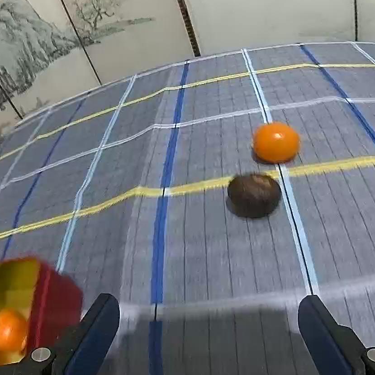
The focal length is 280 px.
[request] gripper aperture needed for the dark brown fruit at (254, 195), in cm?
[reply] 4.0 cm.
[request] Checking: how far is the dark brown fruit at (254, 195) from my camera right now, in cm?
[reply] 18.7 cm.
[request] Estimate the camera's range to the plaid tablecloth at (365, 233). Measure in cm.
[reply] 17.3 cm.
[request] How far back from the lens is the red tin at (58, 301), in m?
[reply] 0.169 m.
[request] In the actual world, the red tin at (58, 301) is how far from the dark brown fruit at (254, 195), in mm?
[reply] 157 mm.
